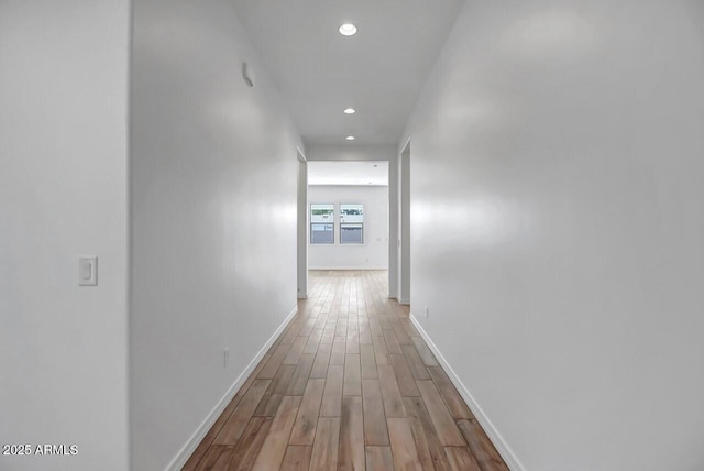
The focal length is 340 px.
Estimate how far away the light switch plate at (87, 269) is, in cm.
127.0
